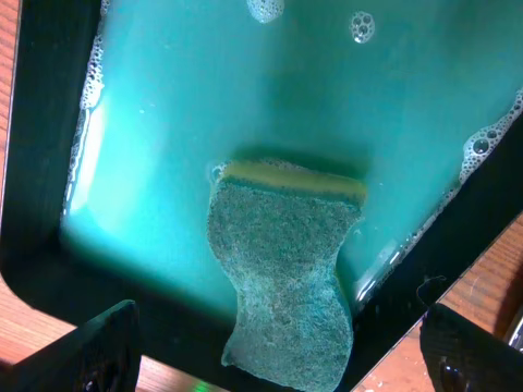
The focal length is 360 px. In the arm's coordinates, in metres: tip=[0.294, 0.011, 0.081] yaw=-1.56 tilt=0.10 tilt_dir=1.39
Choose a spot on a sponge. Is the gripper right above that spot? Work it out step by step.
Sponge: pixel (284, 210)
Going straight down, the gripper lands at: (294, 214)
Offset right in the picture: about -0.004 m
Offset up in the picture: about 0.001 m
Picture right, in the arm's axes = (cos(yaw), sin(yaw)) = (cos(-1.56), sin(-1.56)) = (0.011, -1.000)
Picture up, in the arm's axes = (-sin(yaw), cos(yaw)) = (1.000, 0.011)
Move = offset right * picture right + offset up * picture up = -0.004 * (0.011, -1.000) + 0.001 * (1.000, 0.011) = (0.001, 0.004) m
Target = tip + move = (0.294, 0.011) + (0.001, 0.004) = (0.295, 0.015) m
Distance to move = sqrt(0.001^2 + 0.004^2) = 0.004 m
Lined up (within 0.02 m)? 0.004 < 0.02, so yes
